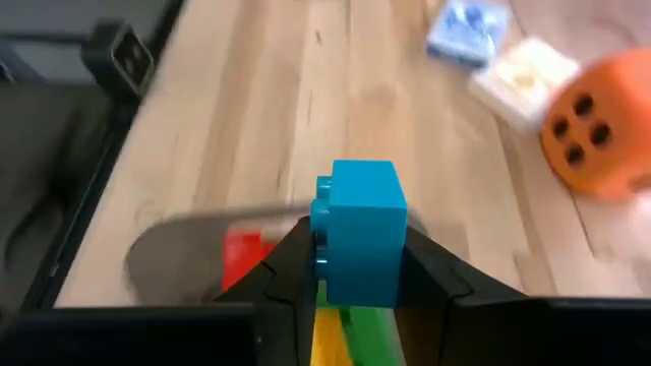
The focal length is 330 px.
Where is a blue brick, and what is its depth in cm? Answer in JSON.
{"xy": [358, 214], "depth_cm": 8.1}
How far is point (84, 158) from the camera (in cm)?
26.9
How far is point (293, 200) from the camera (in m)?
0.253
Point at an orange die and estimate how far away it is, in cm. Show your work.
Location: (595, 137)
Edge pixels: (596, 64), (596, 195)
Span in pixels = 195 - 64 = 131 px
Physical span ≈ 9.2 cm
Depth = focal length * physical span / span in pixels = 330 * 9.2 / 131 = 23.2 cm
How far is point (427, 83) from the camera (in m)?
0.313
